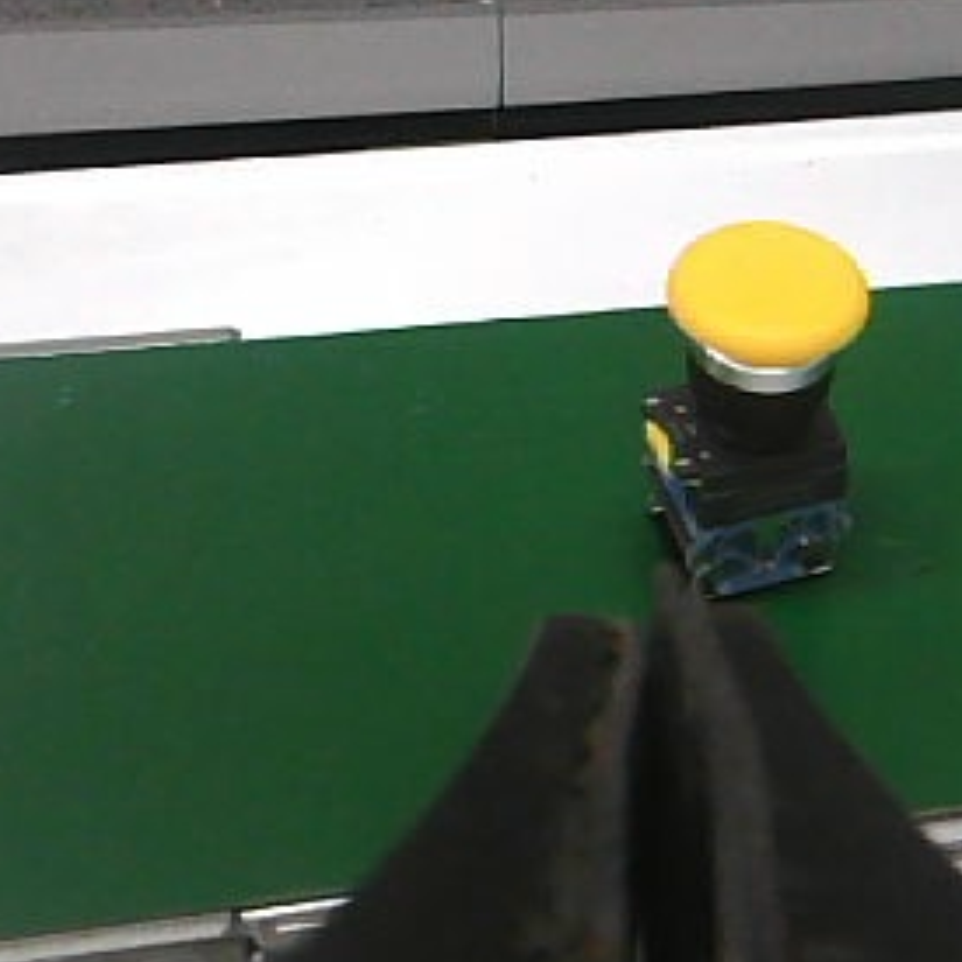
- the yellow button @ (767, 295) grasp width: 37 mm.
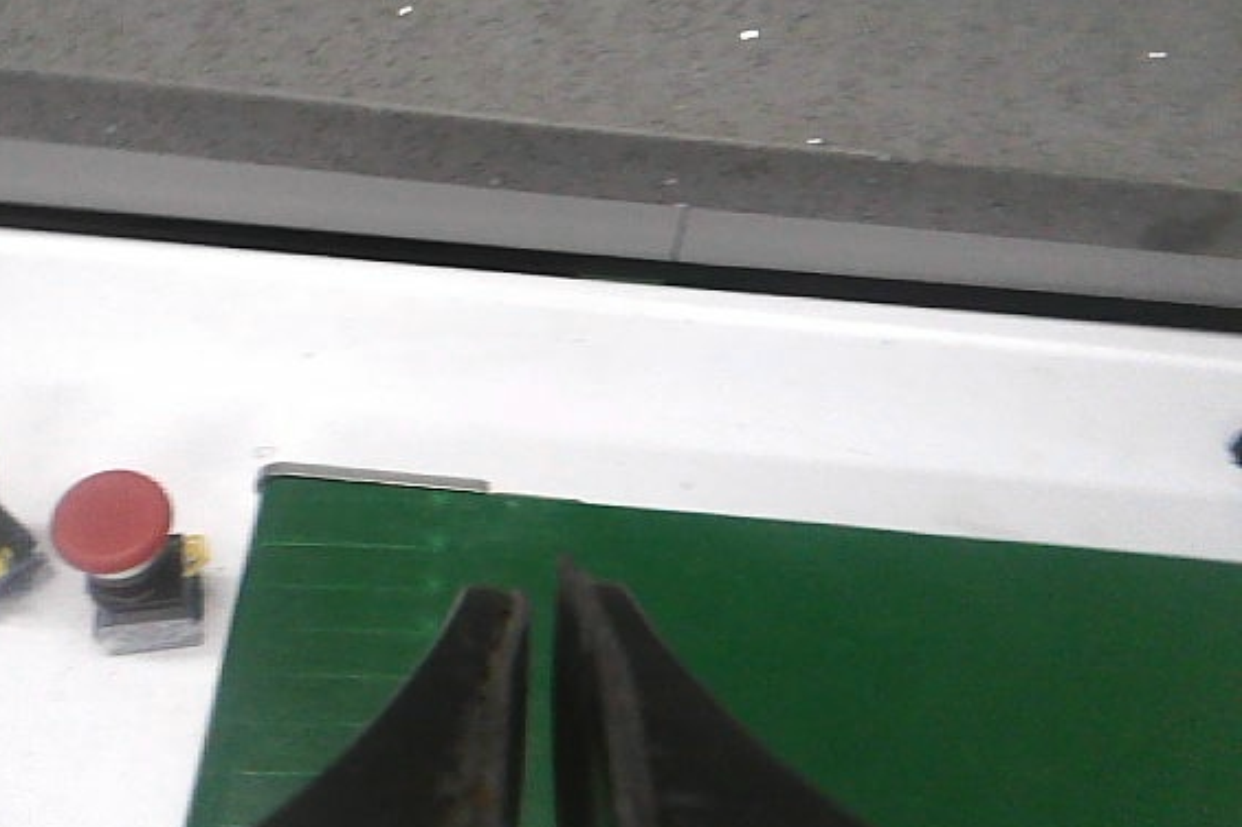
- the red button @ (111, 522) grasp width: 36 mm.
